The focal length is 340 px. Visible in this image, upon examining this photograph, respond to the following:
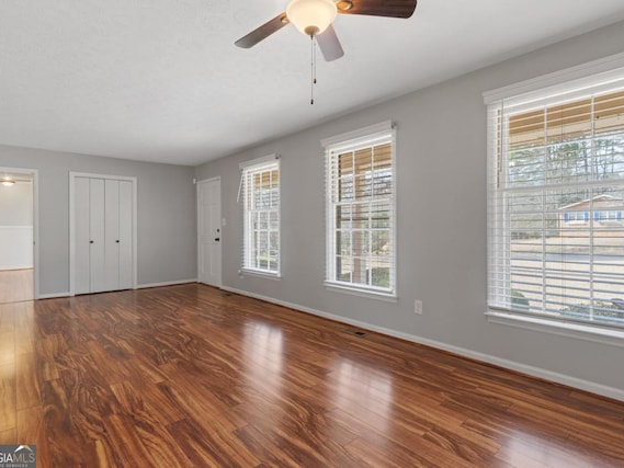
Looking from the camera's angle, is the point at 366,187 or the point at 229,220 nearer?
the point at 366,187

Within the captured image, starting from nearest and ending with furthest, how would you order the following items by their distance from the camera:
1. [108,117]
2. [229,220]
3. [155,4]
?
[155,4] < [108,117] < [229,220]

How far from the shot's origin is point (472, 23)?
2256 millimetres

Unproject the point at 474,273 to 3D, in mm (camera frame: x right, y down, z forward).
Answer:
(1425, 346, 2936)

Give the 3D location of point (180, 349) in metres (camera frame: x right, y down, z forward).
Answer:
(-1.26, 1.11, 3.26)

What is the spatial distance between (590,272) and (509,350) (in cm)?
85

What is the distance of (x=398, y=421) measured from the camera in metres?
2.01

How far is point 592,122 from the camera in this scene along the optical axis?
237 centimetres

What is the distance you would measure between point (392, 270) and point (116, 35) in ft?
10.1

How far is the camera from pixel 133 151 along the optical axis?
5.91 meters

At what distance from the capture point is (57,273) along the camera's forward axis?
5.85 metres

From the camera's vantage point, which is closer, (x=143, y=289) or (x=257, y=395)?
(x=257, y=395)

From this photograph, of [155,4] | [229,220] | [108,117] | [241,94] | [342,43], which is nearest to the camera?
[155,4]

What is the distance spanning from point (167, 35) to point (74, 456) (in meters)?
2.60

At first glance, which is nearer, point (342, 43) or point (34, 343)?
point (342, 43)

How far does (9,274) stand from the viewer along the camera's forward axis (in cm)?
863

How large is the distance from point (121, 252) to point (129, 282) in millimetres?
600

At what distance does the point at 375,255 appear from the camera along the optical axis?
383 centimetres

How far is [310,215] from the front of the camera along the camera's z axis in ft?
14.9

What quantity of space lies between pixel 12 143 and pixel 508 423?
23.3 ft

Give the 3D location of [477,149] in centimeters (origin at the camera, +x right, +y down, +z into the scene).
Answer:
(144, -73, 290)

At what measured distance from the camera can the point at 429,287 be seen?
10.7 feet

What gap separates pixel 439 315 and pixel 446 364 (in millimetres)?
486
